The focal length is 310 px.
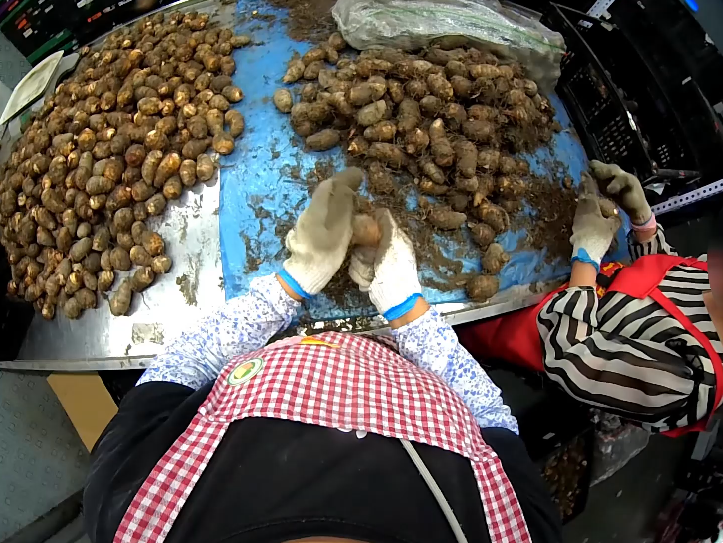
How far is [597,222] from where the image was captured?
1.333 feet

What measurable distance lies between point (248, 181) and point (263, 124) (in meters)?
0.135

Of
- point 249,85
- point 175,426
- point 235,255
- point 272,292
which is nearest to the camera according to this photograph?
point 175,426

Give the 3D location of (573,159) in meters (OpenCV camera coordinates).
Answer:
(0.594, -0.311, 0.664)

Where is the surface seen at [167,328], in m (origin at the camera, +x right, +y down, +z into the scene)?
(-0.353, 0.104, 0.470)

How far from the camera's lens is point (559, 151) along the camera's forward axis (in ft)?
2.159

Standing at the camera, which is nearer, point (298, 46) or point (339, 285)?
point (339, 285)

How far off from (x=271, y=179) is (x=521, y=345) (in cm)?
62.6

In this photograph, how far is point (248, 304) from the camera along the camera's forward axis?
0.354 metres

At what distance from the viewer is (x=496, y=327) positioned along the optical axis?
2.300 feet

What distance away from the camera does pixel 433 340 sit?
360 millimetres

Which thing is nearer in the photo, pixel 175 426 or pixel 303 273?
pixel 175 426

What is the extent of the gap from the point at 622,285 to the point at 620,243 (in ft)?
1.470

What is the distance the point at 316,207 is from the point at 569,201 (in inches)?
24.71

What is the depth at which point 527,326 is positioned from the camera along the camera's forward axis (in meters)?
0.590

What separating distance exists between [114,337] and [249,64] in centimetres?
68.2

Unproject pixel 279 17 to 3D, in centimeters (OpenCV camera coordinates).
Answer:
(-21.8, -71.6, 61.7)

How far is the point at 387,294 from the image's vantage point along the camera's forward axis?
37.2 centimetres

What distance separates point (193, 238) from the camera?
508 millimetres

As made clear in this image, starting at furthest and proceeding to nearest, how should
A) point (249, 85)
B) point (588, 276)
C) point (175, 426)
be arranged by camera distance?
point (249, 85) > point (588, 276) > point (175, 426)

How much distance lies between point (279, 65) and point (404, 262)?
1.906ft

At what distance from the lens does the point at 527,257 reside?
587 mm

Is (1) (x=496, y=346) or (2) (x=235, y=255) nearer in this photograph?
(2) (x=235, y=255)
